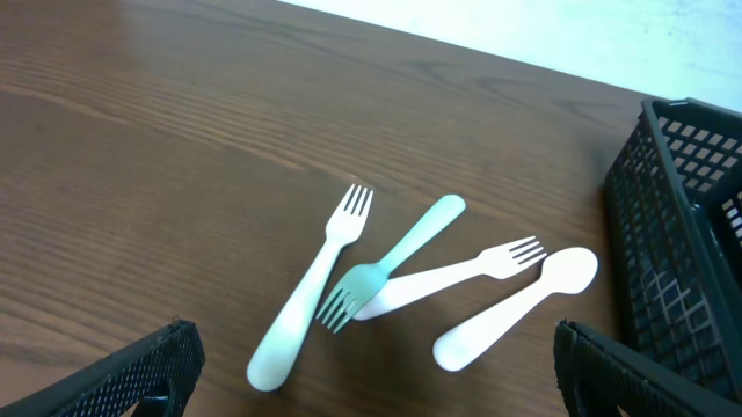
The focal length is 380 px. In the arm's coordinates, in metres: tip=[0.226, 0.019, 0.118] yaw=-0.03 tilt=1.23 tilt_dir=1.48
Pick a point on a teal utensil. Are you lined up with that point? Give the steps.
Teal utensil: at (362, 283)
Going straight down, the gripper lands: below the picture
Error right in the picture ≈ 0.014 m
Error up in the picture ≈ 0.094 m
Picture right, in the arm's axes = (cos(yaw), sin(yaw)) = (cos(-0.03), sin(-0.03)) = (1.000, -0.030)
Picture up, in the arm's axes = (-sin(yaw), cos(yaw)) = (0.030, 1.000)
Move = error right · picture right + error up · picture up = 0.014 · (1.000, -0.030) + 0.094 · (0.030, 1.000) = (0.017, 0.094) m
Target = tip + move = (0.226, 0.019) + (0.017, 0.094) = (0.243, 0.113) m
Distance to move = √(0.017² + 0.094²) = 0.096 m
Lined up (within 0.02 m)? 0.096 ≥ 0.02, so no
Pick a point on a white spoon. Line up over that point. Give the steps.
White spoon: at (570, 265)
Going straight down, the gripper lands: below the picture
Error right in the picture ≈ 0.175 m
Error up in the picture ≈ 0.127 m
Picture right, in the arm's axes = (cos(yaw), sin(yaw)) = (cos(-0.03), sin(-0.03)) = (1.000, -0.030)
Picture up, in the arm's axes = (-sin(yaw), cos(yaw)) = (0.030, 1.000)
Move = error right · picture right + error up · picture up = 0.175 · (1.000, -0.030) + 0.127 · (0.030, 1.000) = (0.179, 0.122) m
Target = tip + move = (0.226, 0.019) + (0.179, 0.122) = (0.405, 0.141) m
Distance to move = √(0.179² + 0.122²) = 0.217 m
Lined up already (within 0.02 m)? 0.217 ≥ 0.02, so no
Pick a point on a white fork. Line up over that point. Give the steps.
White fork: at (499, 262)
Going straight down, the gripper lands: below the picture
Error right in the picture ≈ 0.118 m
Error up in the picture ≈ 0.127 m
Picture right, in the arm's axes = (cos(yaw), sin(yaw)) = (cos(-0.03), sin(-0.03)) = (1.000, -0.030)
Picture up, in the arm's axes = (-sin(yaw), cos(yaw)) = (0.030, 1.000)
Move = error right · picture right + error up · picture up = 0.118 · (1.000, -0.030) + 0.127 · (0.030, 1.000) = (0.122, 0.123) m
Target = tip + move = (0.226, 0.019) + (0.122, 0.123) = (0.348, 0.142) m
Distance to move = √(0.122² + 0.123²) = 0.173 m
Lined up already (within 0.02 m)? 0.173 ≥ 0.02, so no
